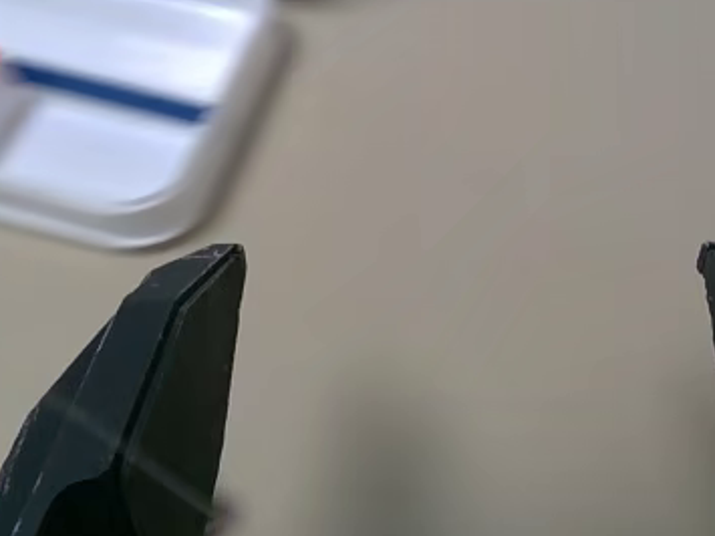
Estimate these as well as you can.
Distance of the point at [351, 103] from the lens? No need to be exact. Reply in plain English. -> Roughly 0.22 metres from the viewpoint.
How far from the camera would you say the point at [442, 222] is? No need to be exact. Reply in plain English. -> I'd say 0.20 metres.
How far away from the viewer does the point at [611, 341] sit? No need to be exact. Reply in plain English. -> Maybe 0.18 metres.
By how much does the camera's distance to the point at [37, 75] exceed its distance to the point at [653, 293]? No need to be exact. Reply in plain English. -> Roughly 0.04 metres farther from the camera.
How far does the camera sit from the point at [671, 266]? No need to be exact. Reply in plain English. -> Roughly 0.19 metres.
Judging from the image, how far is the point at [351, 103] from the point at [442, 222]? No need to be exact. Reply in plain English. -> Straight line: 0.05 metres.
